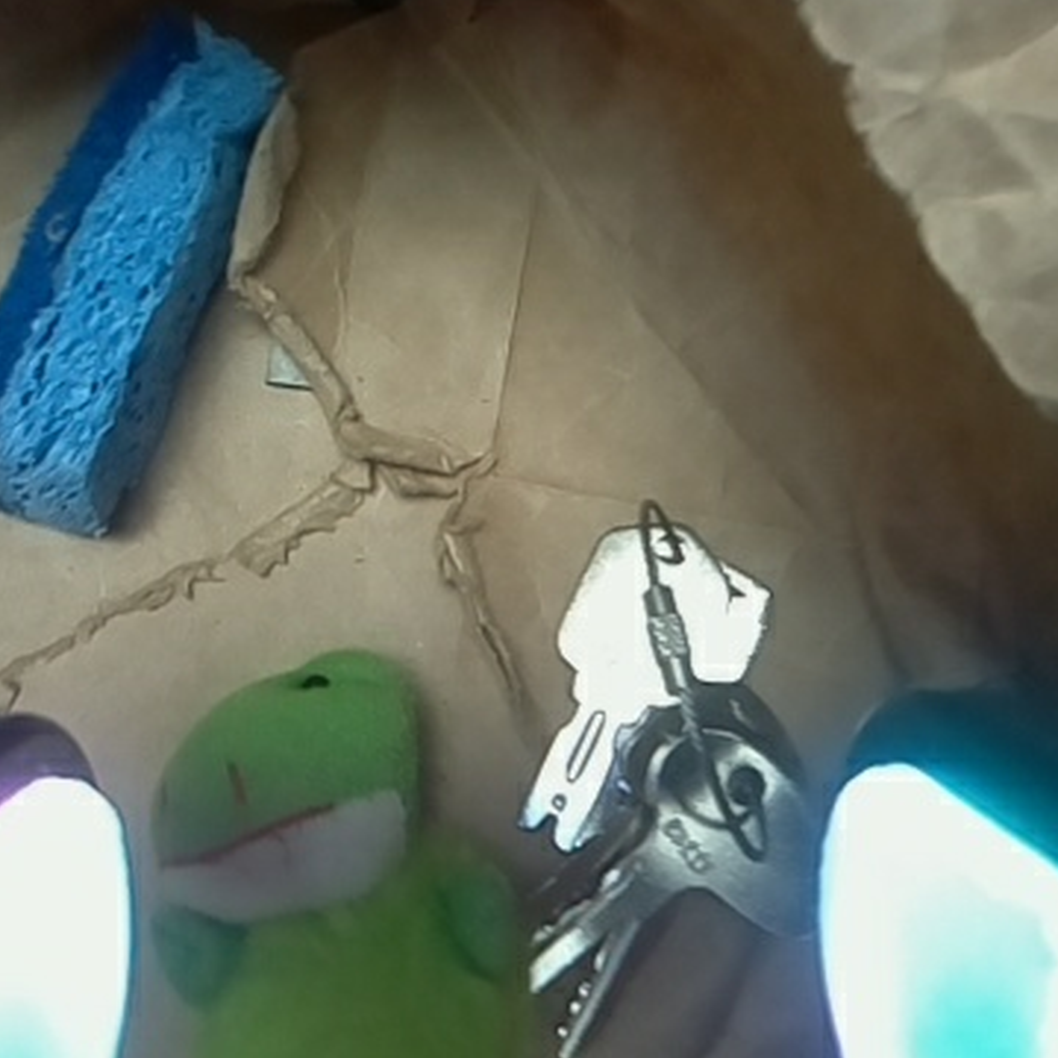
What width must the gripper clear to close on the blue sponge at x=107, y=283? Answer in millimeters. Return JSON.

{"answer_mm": 29}

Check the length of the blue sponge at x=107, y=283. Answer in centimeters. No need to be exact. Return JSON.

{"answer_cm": 7}

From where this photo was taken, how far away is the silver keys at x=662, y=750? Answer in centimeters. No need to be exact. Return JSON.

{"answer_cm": 15}

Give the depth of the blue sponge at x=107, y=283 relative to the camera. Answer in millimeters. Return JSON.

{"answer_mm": 127}

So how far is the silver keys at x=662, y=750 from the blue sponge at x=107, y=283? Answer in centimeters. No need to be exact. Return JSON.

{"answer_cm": 11}

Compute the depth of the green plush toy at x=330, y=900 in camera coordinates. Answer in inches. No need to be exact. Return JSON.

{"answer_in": 4}

